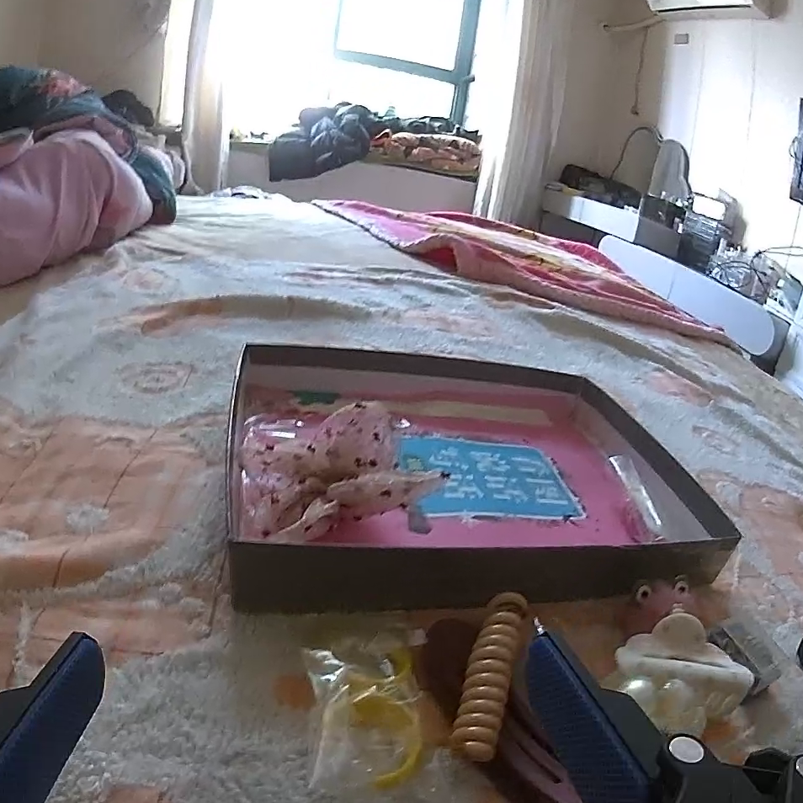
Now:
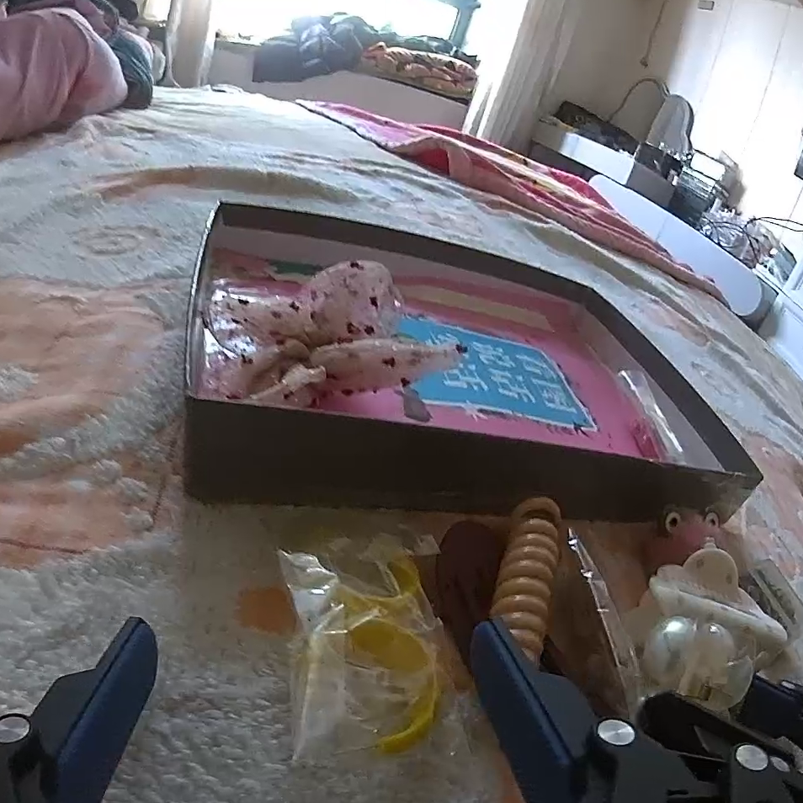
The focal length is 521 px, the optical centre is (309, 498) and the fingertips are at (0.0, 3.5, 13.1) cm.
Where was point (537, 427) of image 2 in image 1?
[526, 525]
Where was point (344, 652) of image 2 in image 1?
[347, 717]
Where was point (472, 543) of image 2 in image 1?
[451, 635]
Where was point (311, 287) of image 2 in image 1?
[326, 425]
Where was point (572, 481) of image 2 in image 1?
[551, 571]
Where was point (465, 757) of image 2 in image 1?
[446, 793]
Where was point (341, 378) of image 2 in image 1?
[352, 506]
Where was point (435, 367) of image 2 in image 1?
[426, 490]
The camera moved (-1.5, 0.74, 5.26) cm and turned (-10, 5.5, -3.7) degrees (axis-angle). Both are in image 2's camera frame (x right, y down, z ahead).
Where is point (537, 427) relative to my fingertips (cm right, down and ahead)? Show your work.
In image 1: (526, 525)
Lens distortion: large, but it has little effect on this depth
With the camera's turn undone = (526, 525) rotated by (10, -5.5, 3.7) degrees = (471, 446)
Disparity in x = 471 − 537 = -66 px
Pixels from centre = 471 − 309 = 162 px
Depth = (focal length × move right − pixels from centre × move ahead) / disparity = (521 × (-1.5) − 162 × 5.26) / (-66) = (-781.5 − 852.12) / (-66) = -1633.62 / (-66) = 24.8 cm
Right of the camera ≈ 11.7 cm
Down from the camera ≈ -3.7 cm
From the fingertips = (right, down, depth) − fingertips = (11.7, -3.7, 24.8) − (0.0, 3.5, 13.1) = (11.7, -7.2, 11.7) cm
Is that point where the fingertips would close? no
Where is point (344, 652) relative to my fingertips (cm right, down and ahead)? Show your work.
In image 1: (347, 717)
Lens distortion: small
With the camera's turn undone = (347, 717) rotated by (10, -5.5, 3.7) degrees = (286, 616)
Disparity in x = 286 − 344 = -58 px
Pixels from centre = 286 − 309 = -23 px
Depth = (focal length × move right − pixels from centre × move ahead) / disparity = (521 × (-1.5) − (-23) × 5.26) / (-58) = (-781.5 − (-120.98)) / (-58) = -660.52 / (-58) = 11.4 cm
Right of the camera = (x − centre x) × depth / focal length = (344 − 309) × 11.4 / 521 = 0.8 cm
Down from the camera = (y − centre y) × depth / focal length = (652 − 498) × 11.4 / 521 = 3.4 cm
From the fingertips = (right, down, depth) − fingertips = (0.8, 3.4, 11.4) − (0.0, 3.5, 13.1) = (0.8, -0.1, -1.7) cm
Is that point where the fingertips would close? yes
